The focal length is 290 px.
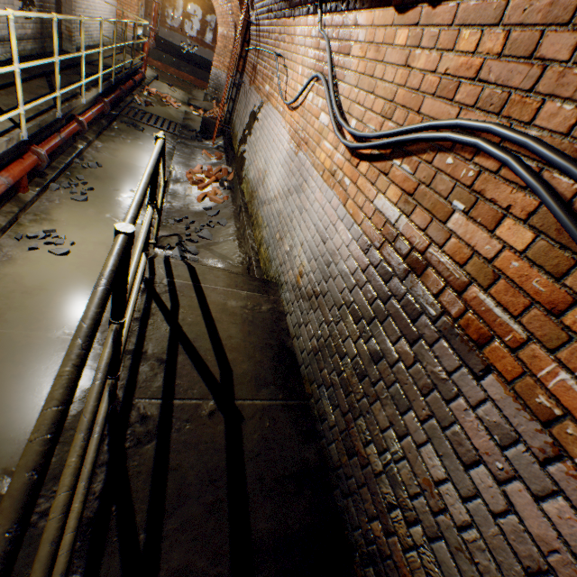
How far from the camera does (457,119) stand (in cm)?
132

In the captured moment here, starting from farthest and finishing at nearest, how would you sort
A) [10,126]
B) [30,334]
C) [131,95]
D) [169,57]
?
[169,57], [131,95], [10,126], [30,334]

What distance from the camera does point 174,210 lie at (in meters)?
5.45

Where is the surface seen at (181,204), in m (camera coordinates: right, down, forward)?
(-2.12, -1.67, 5.72)

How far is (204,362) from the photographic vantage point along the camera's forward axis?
88.4 inches

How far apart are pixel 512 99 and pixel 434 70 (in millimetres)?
579

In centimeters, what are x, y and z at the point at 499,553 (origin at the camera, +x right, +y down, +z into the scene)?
(75, 94, 102)

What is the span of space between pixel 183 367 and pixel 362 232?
64.5 inches

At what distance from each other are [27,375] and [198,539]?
2.25m

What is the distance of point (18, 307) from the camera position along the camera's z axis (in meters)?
3.02

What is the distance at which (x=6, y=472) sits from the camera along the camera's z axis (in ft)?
6.82

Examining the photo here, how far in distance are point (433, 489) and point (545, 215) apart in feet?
3.95

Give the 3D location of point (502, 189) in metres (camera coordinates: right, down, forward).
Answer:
(0.86, -0.40, 1.16)

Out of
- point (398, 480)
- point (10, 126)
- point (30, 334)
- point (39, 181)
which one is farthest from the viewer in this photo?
point (39, 181)

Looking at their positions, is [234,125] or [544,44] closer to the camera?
[544,44]

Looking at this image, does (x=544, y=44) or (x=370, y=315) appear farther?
(x=370, y=315)

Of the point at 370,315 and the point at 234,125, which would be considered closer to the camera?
the point at 370,315

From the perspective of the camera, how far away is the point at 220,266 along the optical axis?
14.3 ft

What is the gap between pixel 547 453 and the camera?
0.94 metres

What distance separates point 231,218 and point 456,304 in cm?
470

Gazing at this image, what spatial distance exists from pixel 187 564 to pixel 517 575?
137 cm

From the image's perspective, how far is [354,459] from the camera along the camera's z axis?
1763 mm

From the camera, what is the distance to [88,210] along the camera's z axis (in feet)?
15.3
